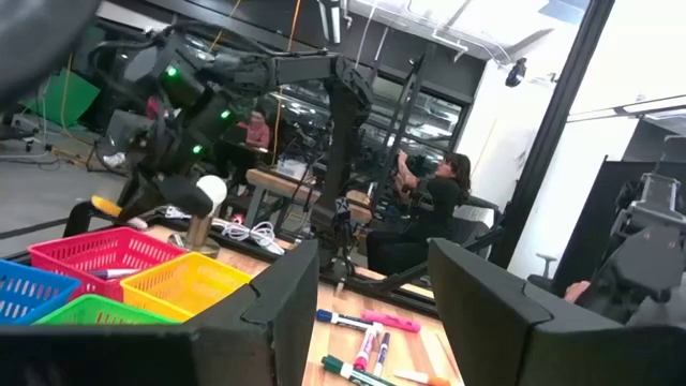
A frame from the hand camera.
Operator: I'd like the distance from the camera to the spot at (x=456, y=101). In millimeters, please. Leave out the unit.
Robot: 4348
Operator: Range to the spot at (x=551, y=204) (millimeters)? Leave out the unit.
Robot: 3581
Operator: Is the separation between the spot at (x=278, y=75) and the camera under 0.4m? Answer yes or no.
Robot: No
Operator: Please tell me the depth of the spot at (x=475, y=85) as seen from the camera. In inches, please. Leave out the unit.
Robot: 170.7
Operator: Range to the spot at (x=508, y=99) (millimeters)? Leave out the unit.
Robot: 4007
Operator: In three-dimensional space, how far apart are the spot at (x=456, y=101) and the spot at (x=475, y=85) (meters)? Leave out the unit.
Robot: 0.312
